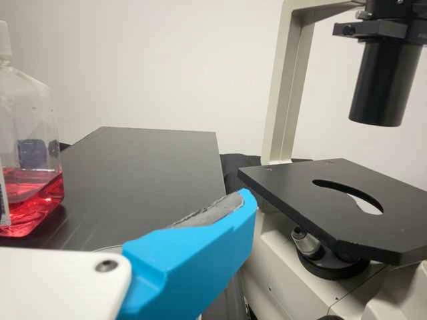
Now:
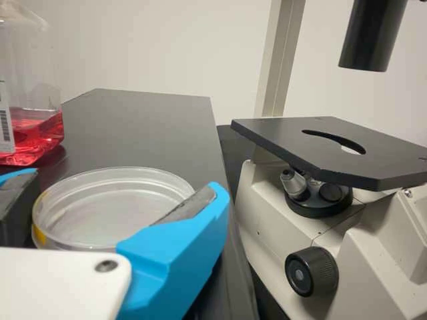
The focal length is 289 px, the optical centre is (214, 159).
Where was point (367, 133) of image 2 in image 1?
[382, 182]
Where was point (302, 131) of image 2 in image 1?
[312, 181]
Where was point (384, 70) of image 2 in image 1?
[398, 124]
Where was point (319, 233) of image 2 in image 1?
[336, 299]
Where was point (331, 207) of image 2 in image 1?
[347, 267]
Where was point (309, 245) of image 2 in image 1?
[325, 313]
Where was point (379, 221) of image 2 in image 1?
[402, 292]
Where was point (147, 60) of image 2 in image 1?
[154, 92]
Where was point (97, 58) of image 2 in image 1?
[105, 91]
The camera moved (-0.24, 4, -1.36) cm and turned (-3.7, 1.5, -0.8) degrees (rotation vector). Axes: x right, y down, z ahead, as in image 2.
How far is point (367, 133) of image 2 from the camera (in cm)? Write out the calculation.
Match in image 1: (382, 182)
Lens distortion: small
Corrected for the turn = (382, 182) rotated by (3.7, -1.5, 0.8) degrees = (371, 165)
Shift in y = 165 - 133 = 32 px
Pixels from centre = 165 - 159 = 6 px
Depth = (focal length * move down - pixels from centre * move ahead) / shift = (289 * 4 - 6 * (-1.36)) / 32 = (1156 - (-8.16)) / 32 = 1164.16 / 32 = 36.4 cm
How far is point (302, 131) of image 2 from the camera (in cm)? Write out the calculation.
Match in image 1: (312, 181)
Lens distortion: small
Corrected for the turn = (312, 181) rotated by (3.7, -1.5, 0.8) degrees = (303, 163)
Shift in y = 163 - 131 = 32 px
Pixels from centre = 163 - 159 = 4 px
Depth = (focal length * move down - pixels from centre * move ahead) / shift = (289 * 4 - 4 * (-1.36)) / 32 = (1156 - (-5.44)) / 32 = 1161.44 / 32 = 36.3 cm
